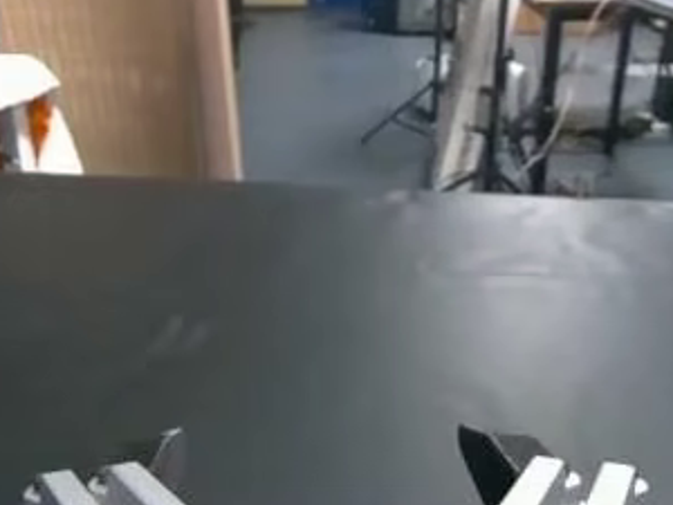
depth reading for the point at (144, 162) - 2041 millimetres
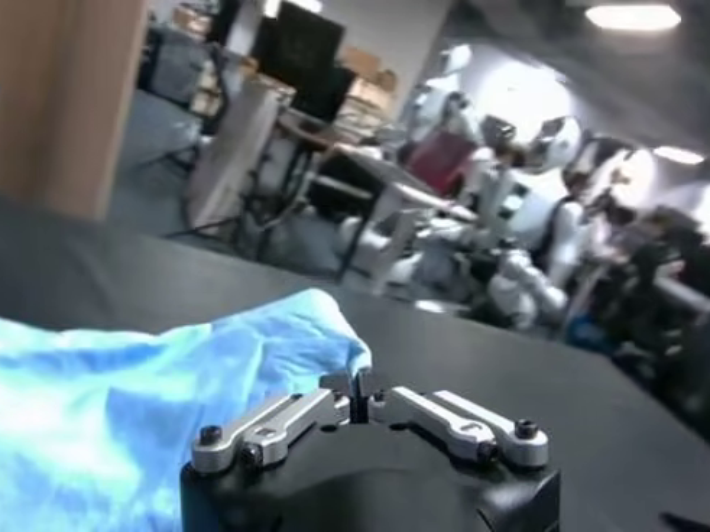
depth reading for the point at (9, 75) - 1449 millimetres
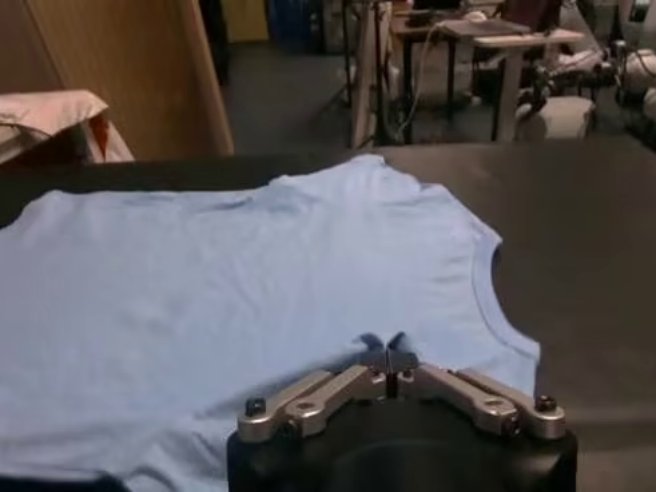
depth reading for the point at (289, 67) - 5313 millimetres
